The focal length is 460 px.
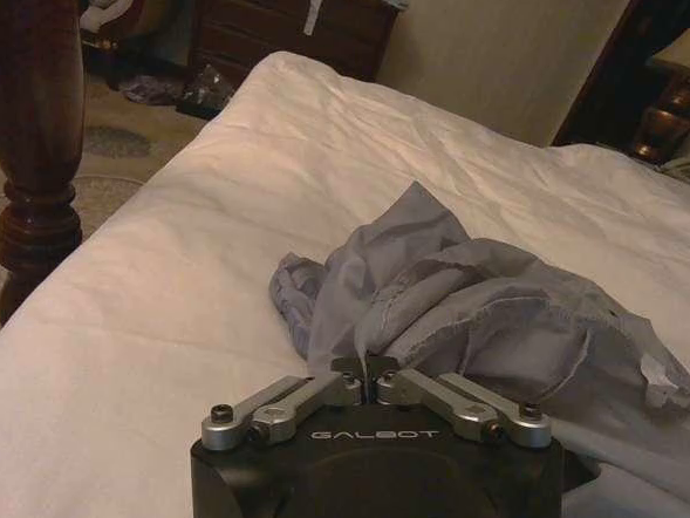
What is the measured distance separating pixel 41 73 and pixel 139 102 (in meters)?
2.405

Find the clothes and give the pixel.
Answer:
(451,300)

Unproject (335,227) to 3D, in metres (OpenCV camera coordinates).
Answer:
(-0.011, -0.037, 0.544)

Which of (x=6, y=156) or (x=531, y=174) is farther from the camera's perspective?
(x=531, y=174)

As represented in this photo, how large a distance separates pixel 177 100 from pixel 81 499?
2909 millimetres

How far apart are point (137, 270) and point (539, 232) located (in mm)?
638

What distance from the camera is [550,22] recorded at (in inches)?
130.02

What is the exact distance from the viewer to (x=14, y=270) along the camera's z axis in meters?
0.604

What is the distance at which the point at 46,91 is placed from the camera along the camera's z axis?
510 millimetres

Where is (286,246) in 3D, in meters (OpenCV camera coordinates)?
(-0.059, -0.012, 0.463)

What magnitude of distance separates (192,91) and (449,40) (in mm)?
1855

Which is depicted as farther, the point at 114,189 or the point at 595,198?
the point at 114,189

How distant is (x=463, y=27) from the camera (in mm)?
3295

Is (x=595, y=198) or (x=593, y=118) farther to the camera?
(x=593, y=118)

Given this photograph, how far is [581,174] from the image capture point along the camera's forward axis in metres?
1.525

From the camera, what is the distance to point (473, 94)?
3.533 metres

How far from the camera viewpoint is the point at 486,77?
347.8cm

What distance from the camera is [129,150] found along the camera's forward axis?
6.738 feet
